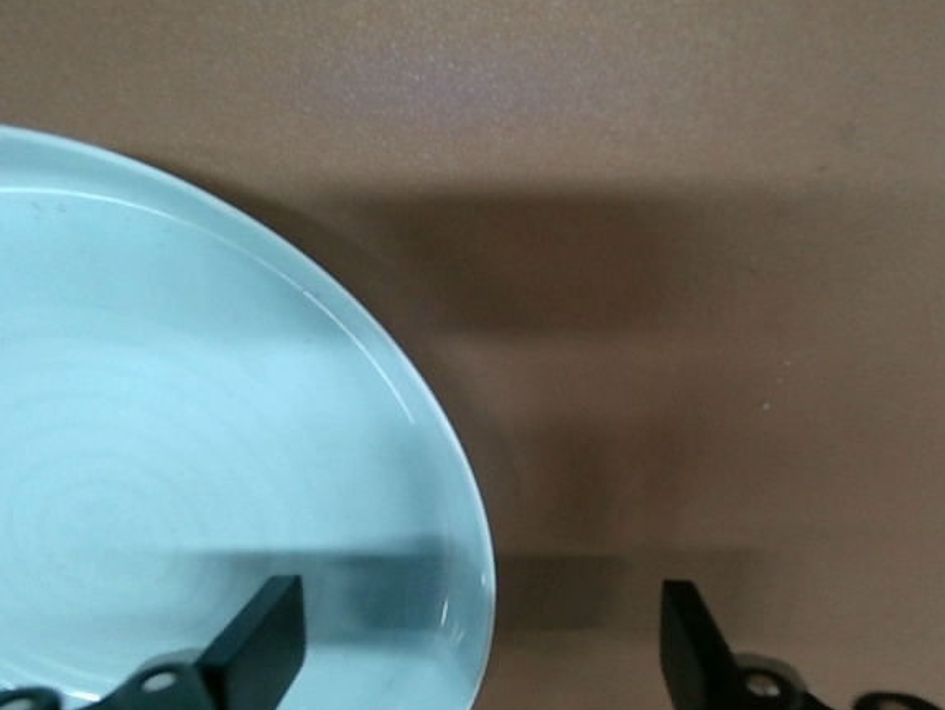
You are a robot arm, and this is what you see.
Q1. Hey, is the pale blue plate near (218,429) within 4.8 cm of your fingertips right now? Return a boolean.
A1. False

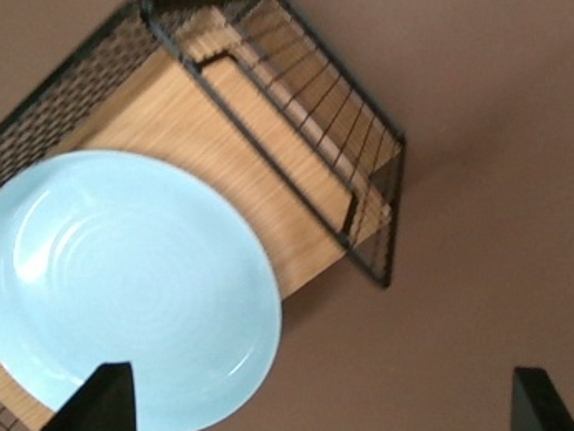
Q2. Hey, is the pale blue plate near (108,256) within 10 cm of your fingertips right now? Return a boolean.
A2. False

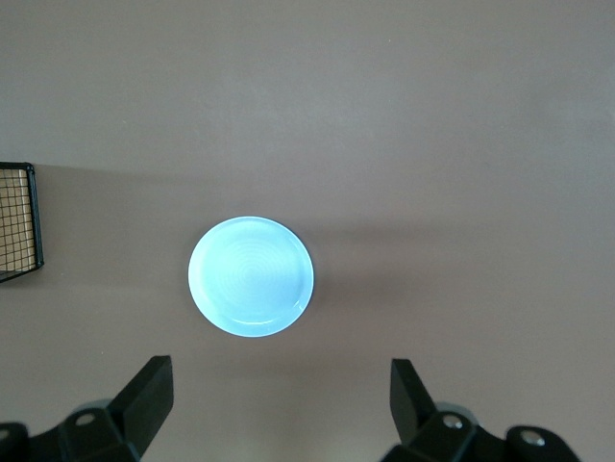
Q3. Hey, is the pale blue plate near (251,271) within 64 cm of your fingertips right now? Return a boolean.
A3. True

